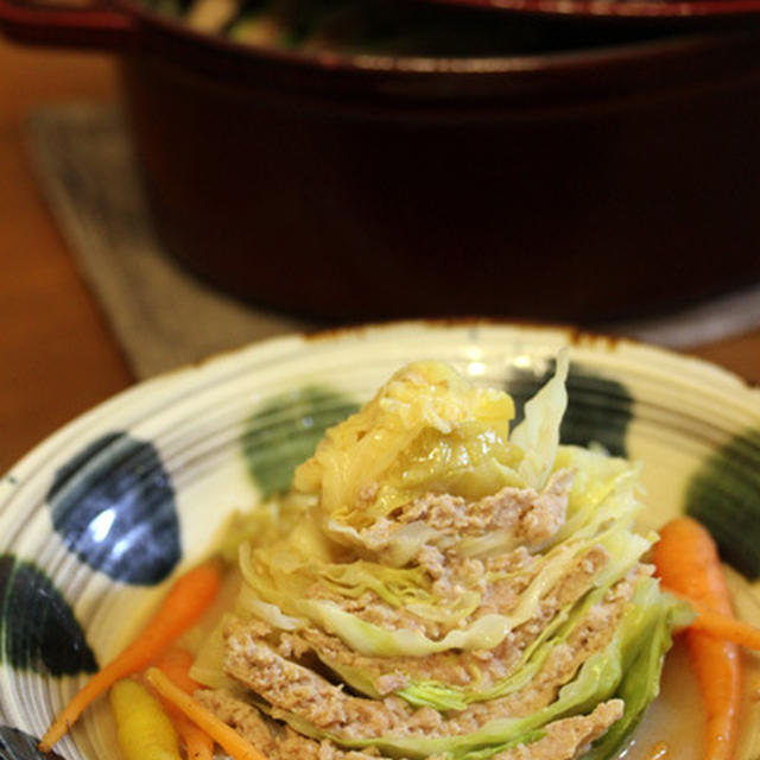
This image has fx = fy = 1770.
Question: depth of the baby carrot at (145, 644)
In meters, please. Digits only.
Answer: 0.514

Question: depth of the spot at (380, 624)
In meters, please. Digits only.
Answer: 0.473

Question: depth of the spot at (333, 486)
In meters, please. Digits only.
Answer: 0.486

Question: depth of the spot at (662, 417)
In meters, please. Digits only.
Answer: 0.559

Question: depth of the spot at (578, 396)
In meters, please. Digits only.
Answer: 0.569

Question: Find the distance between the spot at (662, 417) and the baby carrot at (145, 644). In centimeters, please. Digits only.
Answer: 17.6

